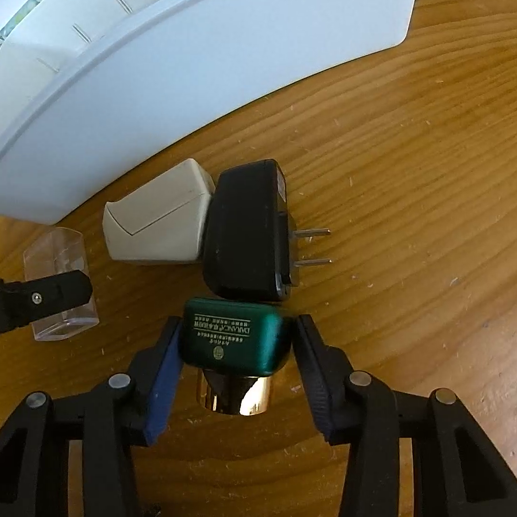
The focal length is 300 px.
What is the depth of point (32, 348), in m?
0.177
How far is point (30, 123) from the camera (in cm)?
9.7
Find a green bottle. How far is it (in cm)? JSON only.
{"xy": [233, 337], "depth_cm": 9.2}
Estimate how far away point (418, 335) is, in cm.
10.6
